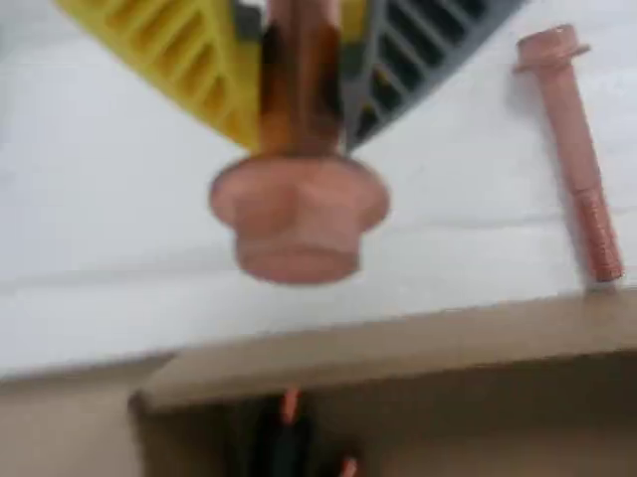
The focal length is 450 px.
1. how far away is point (557, 411) from the camera in this shot
approx. 277 mm
2. Please report the distance between the lens and point (585, 382).
approx. 280 mm
3. what is distance between point (97, 299) and point (585, 382)
approx. 320 mm
4. Point (346, 428) — depth?
approx. 281 mm
5. Camera distance of point (472, 422)?
approx. 278 mm
6. Tell me the distance between the camera and point (97, 299).
approx. 305 mm
7. How far away does point (379, 435) sit from the point where this was shot?
approx. 279 mm
